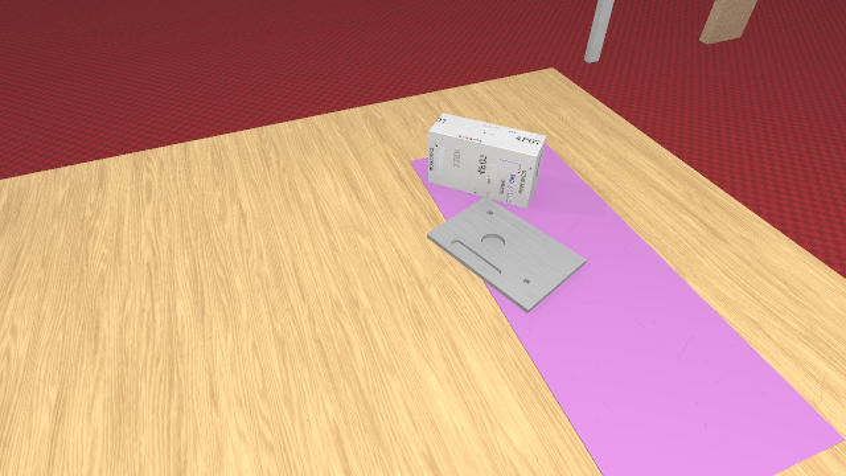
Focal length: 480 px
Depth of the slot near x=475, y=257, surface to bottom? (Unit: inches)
0.2

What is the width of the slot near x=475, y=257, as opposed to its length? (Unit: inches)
0.6

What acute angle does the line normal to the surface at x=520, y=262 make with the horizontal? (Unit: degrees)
90

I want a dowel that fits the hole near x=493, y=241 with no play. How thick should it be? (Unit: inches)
1.3

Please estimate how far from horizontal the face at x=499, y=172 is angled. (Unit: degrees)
90

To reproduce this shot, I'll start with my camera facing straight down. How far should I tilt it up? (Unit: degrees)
46

